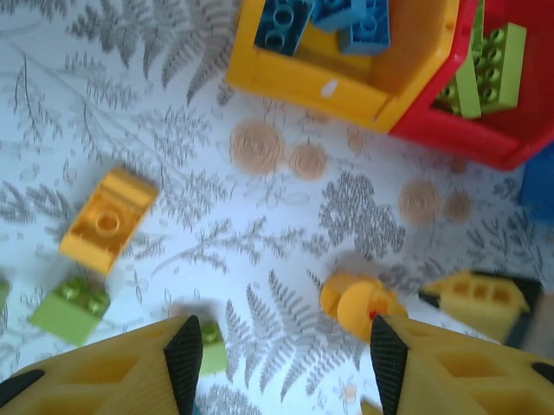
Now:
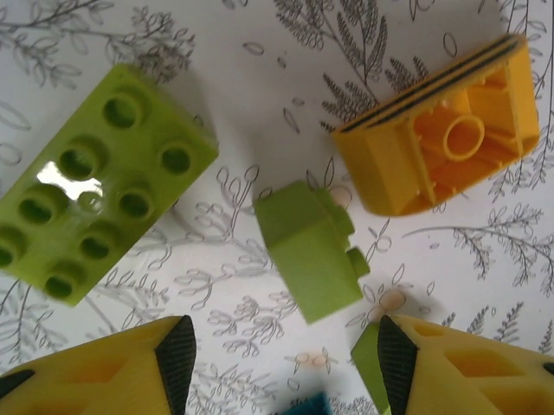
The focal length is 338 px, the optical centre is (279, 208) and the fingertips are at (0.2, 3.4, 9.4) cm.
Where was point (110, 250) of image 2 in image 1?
out of view
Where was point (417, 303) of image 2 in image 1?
[196, 306]
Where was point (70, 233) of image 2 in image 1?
out of view
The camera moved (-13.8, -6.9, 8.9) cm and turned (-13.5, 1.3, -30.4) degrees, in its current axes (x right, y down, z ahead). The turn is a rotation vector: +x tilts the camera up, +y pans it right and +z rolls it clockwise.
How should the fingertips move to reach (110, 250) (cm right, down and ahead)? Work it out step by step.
Same point in image 1: out of view, so can't triangulate
Depth ≈ 9.1 cm
Right of the camera = (x - centre x) · depth / focal length = (110 - 279) · 9.1 / 338 = -4.5 cm
Down from the camera = (y - centre y) · depth / focal length = (250 - 208) · 9.1 / 338 = 1.1 cm
Offset = (right, down, depth) - fingertips = (-4.5, 1.1, 9.1) - (0.2, 3.4, 9.4) = (-4.7, -2.3, -0.3) cm
Between the fingers? no
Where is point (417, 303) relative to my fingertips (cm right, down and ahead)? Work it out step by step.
Same point in image 1: (196, 306)
Lens distortion: small
Without the rotation = (196, 306) rotated by (13.5, -1.3, 30.4) degrees = (173, 172)
Disparity in x = 173 - 417 = -244 px
Pixels from centre = 173 - 279 = -106 px
Depth = (focal length · move right - pixels from centre · move ahead) / disparity = (338 · (-13.8) - (-106) · 8.9) / (-244) = (-4664.4 - (-943.4)) / (-244) = -3721 / (-244) = 15.2 cm
Right of the camera = (x - centre x) · depth / focal length = (417 - 279) · 15.2 / 338 = 6.2 cm
Down from the camera = (y - centre y) · depth / focal length = (303 - 208) · 15.2 / 338 = 4.3 cm
Offset = (right, down, depth) - fingertips = (6.2, 4.3, 15.2) - (0.2, 3.4, 9.4) = (6.0, 0.9, 5.8) cm
Between the fingers? no
